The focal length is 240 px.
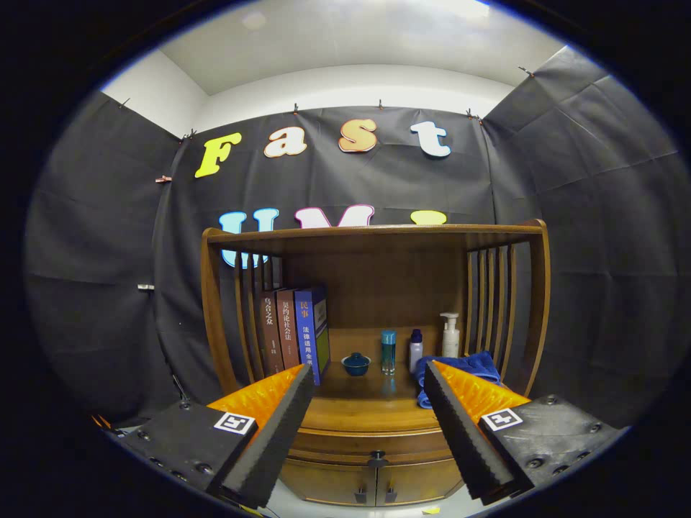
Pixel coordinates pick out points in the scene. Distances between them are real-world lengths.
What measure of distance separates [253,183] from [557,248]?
4.505 feet

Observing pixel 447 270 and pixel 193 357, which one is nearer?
pixel 447 270

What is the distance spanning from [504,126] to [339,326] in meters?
1.339

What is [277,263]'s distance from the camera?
67.6cm

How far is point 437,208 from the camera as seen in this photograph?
905 mm

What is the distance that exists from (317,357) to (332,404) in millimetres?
135

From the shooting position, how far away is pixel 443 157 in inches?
36.31

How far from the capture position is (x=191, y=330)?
99.4 cm

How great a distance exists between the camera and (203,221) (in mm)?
1023

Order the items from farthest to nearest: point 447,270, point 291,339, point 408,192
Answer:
point 408,192, point 447,270, point 291,339

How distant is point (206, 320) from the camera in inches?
12.80

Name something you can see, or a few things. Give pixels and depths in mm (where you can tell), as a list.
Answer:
- folded blue towel [471, 365]: 395 mm
- small blue lidded bowl [355, 363]: 521 mm
- white pump bottle [450, 336]: 519 mm
- small dark knob [377, 455]
- wooden cabinet [373, 421]: 321 mm
- small white bottle [415, 350]: 510 mm

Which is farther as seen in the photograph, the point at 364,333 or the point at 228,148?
the point at 228,148

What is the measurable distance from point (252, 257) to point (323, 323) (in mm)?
261

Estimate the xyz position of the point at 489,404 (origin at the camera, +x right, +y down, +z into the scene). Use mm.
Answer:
(62, 74, 69)

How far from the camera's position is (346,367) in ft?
1.700

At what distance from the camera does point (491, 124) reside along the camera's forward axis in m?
0.907

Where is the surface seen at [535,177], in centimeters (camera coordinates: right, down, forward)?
(82.8, -43.7, 72.9)
